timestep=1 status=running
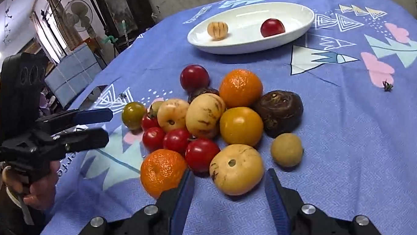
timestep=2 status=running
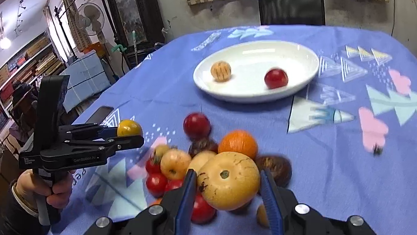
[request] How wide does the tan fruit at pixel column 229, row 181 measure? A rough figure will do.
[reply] 4 centimetres.
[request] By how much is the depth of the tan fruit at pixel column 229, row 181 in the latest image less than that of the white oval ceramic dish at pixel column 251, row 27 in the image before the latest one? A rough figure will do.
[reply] 25 centimetres.
